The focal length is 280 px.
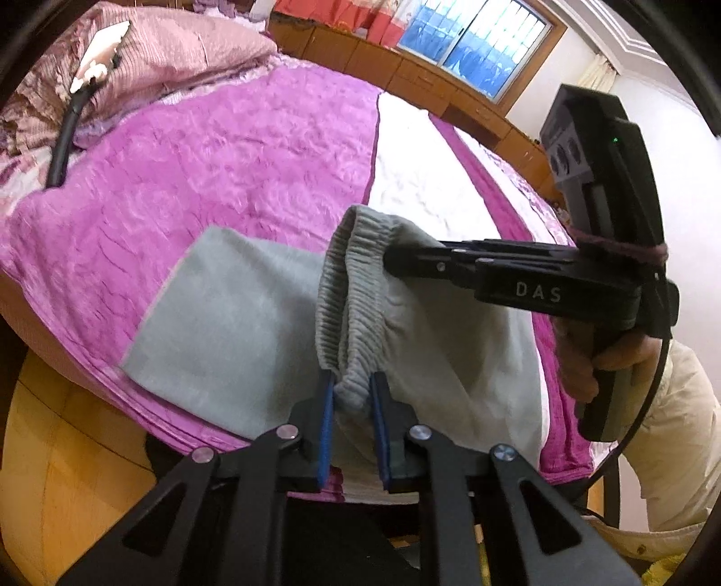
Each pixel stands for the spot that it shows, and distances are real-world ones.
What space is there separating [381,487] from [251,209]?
0.870 ft

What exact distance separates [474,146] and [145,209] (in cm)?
145.4

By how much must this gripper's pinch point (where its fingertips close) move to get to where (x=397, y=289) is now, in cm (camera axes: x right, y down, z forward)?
(2.9, -4.6, 2.6)

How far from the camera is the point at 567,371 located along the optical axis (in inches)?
4.94

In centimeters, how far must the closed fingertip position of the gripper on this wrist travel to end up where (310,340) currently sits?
6.3

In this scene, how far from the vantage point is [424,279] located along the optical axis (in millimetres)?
161

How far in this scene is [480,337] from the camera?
0.17 meters

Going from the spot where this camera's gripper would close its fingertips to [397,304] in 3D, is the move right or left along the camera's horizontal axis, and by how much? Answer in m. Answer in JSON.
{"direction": "right", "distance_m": 0.028}

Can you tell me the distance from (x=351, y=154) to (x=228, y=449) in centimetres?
45.7

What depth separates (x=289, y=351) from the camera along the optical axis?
6.94 inches

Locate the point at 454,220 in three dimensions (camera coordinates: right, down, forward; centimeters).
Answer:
(17.8, -14.8, 42.3)

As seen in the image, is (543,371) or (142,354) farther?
(543,371)

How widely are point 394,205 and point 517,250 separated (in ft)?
0.77

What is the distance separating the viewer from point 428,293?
0.533 ft

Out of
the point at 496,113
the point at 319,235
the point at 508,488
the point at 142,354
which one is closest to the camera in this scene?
the point at 508,488

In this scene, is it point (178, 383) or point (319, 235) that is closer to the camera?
point (178, 383)

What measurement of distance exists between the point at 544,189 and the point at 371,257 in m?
2.65

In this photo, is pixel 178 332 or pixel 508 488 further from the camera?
pixel 178 332

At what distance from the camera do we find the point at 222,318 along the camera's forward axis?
0.17m

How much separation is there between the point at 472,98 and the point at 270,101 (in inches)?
84.66

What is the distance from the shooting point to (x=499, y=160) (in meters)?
1.27

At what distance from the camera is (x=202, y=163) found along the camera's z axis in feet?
0.84

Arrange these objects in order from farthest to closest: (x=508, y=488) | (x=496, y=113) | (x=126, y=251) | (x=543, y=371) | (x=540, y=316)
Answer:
1. (x=496, y=113)
2. (x=540, y=316)
3. (x=543, y=371)
4. (x=126, y=251)
5. (x=508, y=488)

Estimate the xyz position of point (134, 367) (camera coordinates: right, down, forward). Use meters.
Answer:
(-0.126, 0.034, 0.125)

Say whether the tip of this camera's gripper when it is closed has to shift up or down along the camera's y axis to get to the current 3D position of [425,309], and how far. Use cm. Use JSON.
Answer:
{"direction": "up", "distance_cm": 3.4}

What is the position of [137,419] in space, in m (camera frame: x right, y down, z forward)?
(-0.129, 0.068, 0.123)

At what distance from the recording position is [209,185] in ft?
0.78
